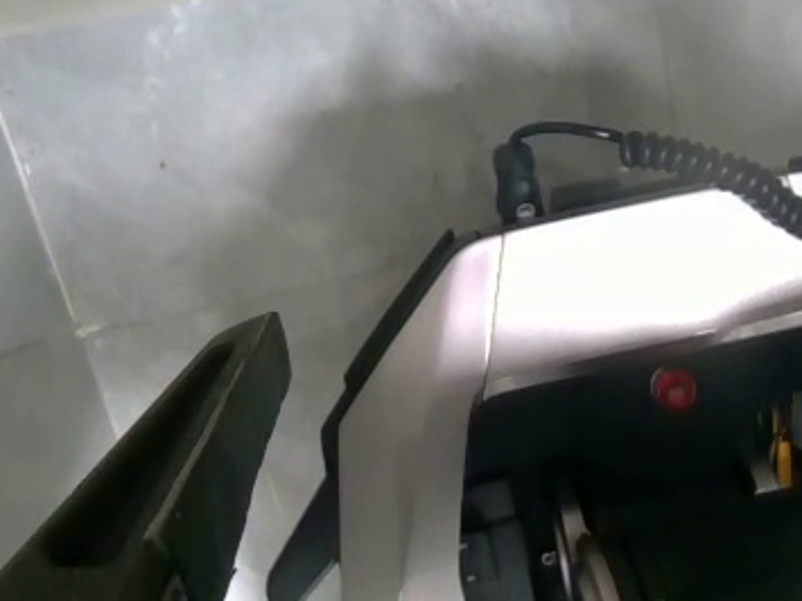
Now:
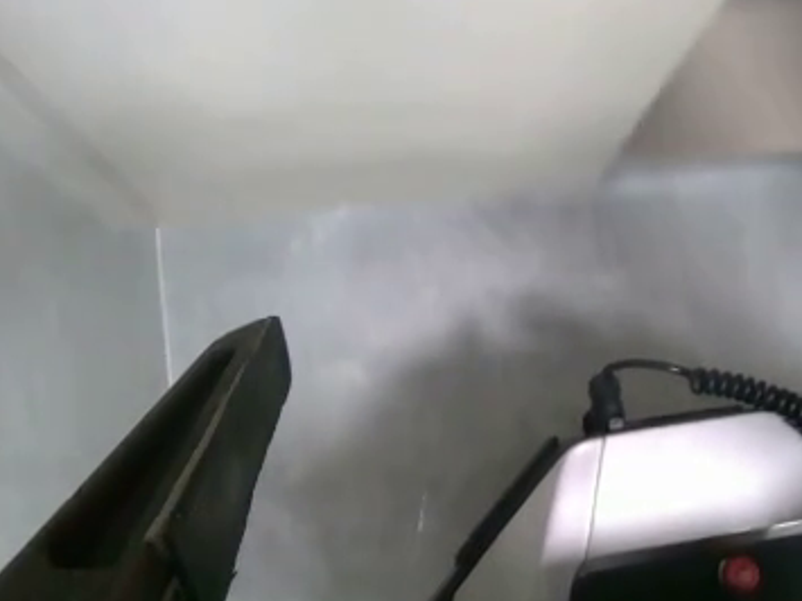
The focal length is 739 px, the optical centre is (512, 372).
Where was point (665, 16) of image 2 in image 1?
out of view
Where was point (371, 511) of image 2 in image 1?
[301, 352]
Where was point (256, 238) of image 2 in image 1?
[96, 27]
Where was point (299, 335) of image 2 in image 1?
[178, 155]
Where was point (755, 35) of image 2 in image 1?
out of view
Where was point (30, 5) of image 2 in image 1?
out of view
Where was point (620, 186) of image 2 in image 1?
out of view
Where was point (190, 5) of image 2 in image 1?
out of view
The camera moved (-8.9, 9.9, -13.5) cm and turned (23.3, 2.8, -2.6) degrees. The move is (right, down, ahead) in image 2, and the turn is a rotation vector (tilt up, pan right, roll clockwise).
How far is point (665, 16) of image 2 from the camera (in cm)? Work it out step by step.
In image 1: out of view, so can't triangulate
Estimated depth: about 43.0 cm
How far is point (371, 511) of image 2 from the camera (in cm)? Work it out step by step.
In image 1: (301, 352)
Lens distortion: small
Corrected for the turn = (301, 352) rotated by (-23.3, -2.8, 2.6) degrees = (238, 657)
Shift in y = 657 - 511 = 146 px
Pixels from centre = 657 - 372 = 285 px
Depth = (focal length * move down - pixels from centre * move ahead) / shift = (739 * 9.9 - 285 * (-13.5)) / 146 = (7316.1 - (-3847.5)) / 146 = 11163.6 / 146 = 76.5 cm
